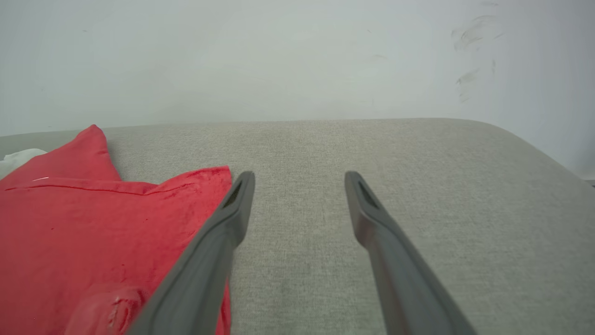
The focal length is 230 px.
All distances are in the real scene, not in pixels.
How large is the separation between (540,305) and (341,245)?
13.1 cm

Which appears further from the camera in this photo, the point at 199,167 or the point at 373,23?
the point at 373,23

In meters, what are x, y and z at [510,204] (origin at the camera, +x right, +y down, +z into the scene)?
(0.201, 0.037, 0.204)

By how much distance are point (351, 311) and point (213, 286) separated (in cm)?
10.8

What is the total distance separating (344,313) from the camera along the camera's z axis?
0.444 feet

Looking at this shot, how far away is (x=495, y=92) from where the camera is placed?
51.0 cm

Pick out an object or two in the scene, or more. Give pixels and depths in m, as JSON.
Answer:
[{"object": "pale wall", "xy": [279, 56], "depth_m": 0.487}]

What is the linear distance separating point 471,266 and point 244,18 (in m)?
0.524

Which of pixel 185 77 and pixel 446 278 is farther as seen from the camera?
pixel 185 77

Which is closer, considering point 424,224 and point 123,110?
point 424,224

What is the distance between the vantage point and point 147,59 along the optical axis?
49.9cm

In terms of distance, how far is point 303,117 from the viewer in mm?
558

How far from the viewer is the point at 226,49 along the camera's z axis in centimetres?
48.3

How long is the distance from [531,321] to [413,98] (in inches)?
19.24

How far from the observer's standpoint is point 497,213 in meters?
0.195

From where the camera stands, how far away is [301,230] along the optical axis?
0.185 m

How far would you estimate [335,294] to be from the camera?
0.145 m

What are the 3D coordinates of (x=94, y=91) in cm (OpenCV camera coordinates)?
(-50.3, -18.3, 54.3)
